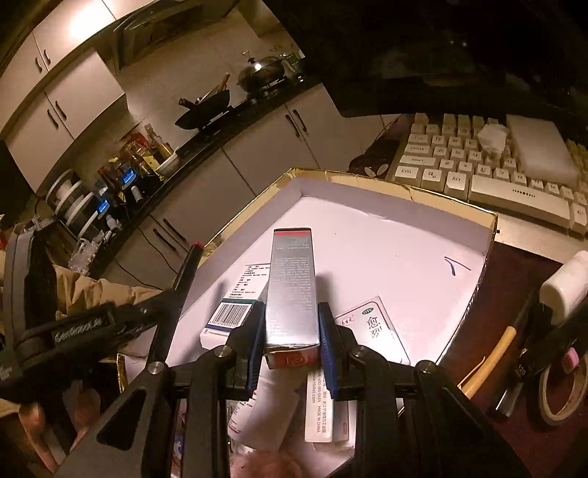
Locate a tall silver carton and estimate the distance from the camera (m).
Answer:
(292, 286), 0.119 m

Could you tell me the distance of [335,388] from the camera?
0.063 meters

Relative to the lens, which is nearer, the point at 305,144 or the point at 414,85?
the point at 414,85

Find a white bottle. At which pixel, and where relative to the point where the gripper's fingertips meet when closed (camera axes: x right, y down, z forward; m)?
[268,405], offset (-0.014, 0.049, -0.026)

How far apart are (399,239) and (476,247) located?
0.221ft

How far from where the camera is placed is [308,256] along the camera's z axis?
132 millimetres

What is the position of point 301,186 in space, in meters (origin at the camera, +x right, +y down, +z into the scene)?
(0.012, -0.075, 0.267)

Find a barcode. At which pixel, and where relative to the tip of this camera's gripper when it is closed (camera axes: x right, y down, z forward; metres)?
(231,313), offset (-0.042, 0.007, 0.018)

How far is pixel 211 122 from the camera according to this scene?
1.012m

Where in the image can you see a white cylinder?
(565, 286)

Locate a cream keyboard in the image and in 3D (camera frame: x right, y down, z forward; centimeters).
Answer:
[478,166], at (16.4, -7.3, 13.8)

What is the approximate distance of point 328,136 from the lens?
1116 millimetres

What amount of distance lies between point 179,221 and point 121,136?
2.335ft

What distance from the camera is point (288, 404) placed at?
104 mm

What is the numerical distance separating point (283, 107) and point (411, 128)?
0.880 meters

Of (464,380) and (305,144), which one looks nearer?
(464,380)

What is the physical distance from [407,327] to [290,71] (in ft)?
5.334

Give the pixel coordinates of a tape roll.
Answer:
[562,389]

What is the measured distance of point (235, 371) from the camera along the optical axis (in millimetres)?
69

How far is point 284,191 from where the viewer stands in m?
0.262

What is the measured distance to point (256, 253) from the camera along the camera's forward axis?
246mm

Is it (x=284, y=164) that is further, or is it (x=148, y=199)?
(x=284, y=164)

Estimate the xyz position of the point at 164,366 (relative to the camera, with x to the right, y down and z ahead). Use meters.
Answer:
(-0.044, 0.041, 0.062)
